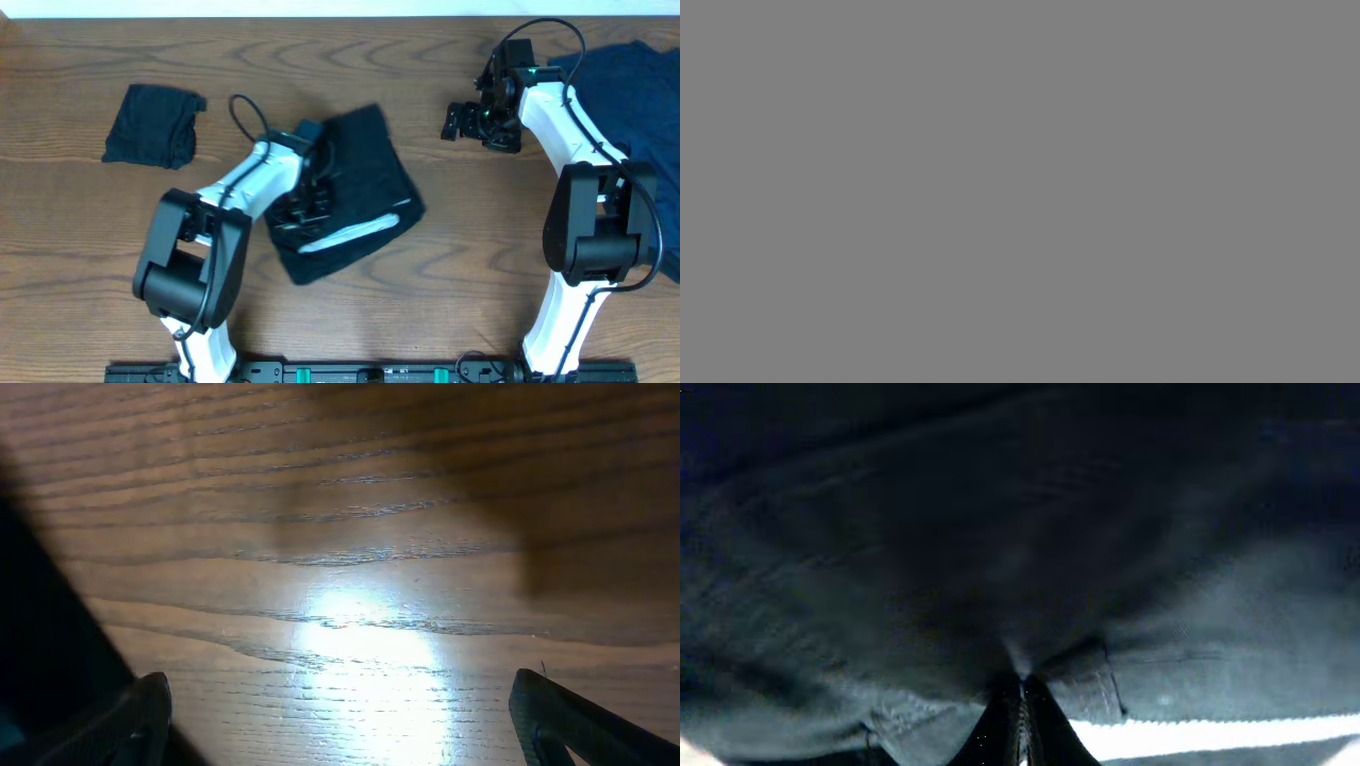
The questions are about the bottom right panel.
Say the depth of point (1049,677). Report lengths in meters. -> About 0.114 meters.
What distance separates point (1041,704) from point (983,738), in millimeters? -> Roughly 18 millimeters in a straight line.
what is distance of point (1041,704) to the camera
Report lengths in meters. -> It's 0.075 meters away.
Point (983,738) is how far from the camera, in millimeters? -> The camera is 62 millimeters from point (983,738).
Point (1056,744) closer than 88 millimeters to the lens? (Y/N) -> Y.
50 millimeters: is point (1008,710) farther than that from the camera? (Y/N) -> Y.
